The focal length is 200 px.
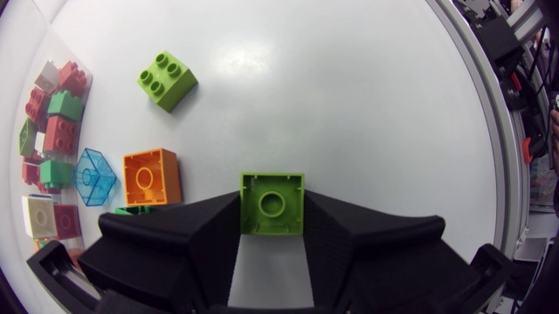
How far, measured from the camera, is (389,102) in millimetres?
128

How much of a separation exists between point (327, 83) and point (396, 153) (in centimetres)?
7.0

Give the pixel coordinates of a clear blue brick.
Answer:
[88,174]

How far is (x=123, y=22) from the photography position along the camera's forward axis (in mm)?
155

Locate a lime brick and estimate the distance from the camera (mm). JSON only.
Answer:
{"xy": [272, 202], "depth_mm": 100}

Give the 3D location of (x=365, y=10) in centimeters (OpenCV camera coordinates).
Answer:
(9.4, -13.2, 15.0)

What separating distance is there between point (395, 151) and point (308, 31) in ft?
0.374

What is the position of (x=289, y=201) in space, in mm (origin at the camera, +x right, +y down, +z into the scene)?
(10, 31, 101)

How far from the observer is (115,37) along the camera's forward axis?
150 millimetres

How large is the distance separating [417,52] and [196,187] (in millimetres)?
225

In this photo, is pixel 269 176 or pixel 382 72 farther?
pixel 382 72

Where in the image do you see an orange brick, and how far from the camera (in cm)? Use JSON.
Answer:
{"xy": [150, 177], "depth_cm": 10.4}

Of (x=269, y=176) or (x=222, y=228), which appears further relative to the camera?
(x=269, y=176)

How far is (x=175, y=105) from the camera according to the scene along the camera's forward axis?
12.7cm

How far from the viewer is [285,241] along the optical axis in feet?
0.359

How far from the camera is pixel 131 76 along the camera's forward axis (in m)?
0.136

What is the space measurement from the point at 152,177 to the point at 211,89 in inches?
2.81

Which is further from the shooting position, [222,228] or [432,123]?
[432,123]

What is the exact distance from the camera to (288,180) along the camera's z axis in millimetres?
104

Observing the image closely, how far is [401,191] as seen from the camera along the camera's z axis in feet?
0.375
